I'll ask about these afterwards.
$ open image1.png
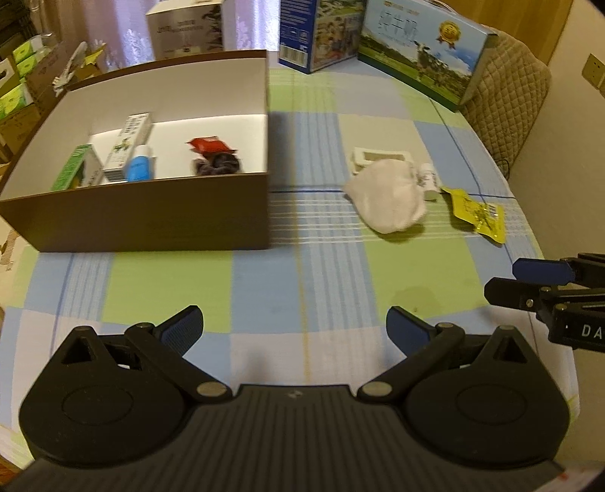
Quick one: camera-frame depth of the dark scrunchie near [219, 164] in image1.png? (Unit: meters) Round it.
0.33 m.
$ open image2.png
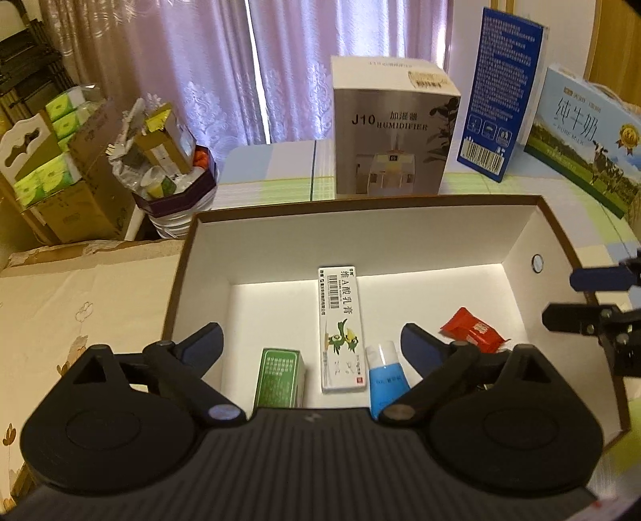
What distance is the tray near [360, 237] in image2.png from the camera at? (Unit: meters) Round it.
0.28 m.
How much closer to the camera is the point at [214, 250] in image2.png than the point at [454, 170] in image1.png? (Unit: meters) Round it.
0.12 m.
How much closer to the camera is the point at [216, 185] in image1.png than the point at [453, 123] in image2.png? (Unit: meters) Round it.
0.07 m.
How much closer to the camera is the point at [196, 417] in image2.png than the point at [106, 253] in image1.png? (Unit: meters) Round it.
0.23 m.
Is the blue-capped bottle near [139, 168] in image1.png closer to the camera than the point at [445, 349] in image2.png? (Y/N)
N.
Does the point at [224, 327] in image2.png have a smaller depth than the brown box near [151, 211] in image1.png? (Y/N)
N.
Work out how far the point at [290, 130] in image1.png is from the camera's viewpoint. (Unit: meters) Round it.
0.41 m.
